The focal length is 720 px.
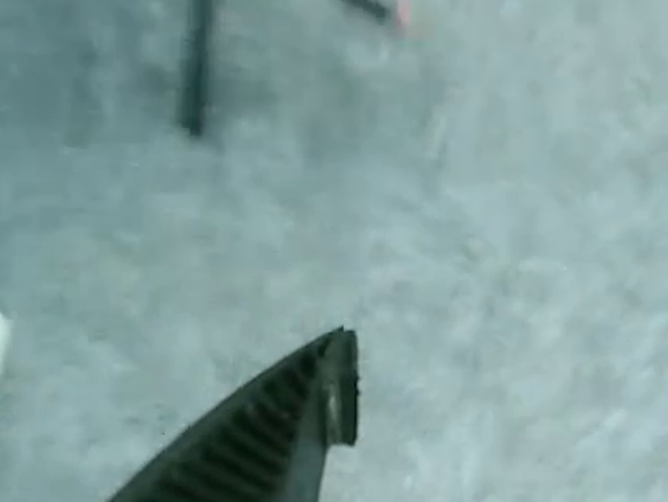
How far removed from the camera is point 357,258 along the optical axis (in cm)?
20.4

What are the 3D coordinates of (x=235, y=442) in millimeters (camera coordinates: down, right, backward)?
(25, -12, -97)

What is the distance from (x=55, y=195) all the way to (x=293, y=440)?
134 mm

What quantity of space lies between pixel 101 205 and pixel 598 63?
0.146 metres

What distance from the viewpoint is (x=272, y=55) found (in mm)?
201

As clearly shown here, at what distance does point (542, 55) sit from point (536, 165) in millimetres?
32

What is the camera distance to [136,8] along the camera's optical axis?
0.655ft

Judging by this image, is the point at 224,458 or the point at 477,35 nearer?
the point at 224,458

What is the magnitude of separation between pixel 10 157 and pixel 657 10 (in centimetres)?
18.6

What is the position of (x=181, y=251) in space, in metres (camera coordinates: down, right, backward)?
(0.000, -0.042, -0.206)

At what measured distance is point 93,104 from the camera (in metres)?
0.202

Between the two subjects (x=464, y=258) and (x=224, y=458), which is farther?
(x=464, y=258)

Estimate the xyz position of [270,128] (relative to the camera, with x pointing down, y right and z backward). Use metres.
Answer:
(-0.034, -0.018, -0.202)

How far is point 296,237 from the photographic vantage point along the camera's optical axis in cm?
20.4

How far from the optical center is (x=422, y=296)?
20.5 cm

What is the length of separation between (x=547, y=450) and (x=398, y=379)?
0.049 metres

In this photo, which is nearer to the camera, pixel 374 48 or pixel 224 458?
pixel 224 458

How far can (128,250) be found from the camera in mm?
206

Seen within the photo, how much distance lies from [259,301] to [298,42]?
73 mm

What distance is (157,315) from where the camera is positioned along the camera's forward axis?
20.8cm

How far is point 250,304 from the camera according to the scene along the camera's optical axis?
0.207 metres
